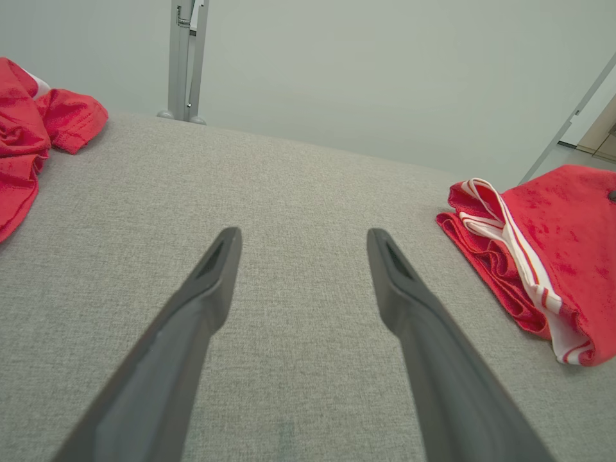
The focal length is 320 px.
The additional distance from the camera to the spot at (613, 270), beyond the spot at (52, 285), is 4.1 in.
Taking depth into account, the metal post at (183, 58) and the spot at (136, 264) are 21.9 in apart.
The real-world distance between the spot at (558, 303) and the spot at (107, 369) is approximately 11.7 in.
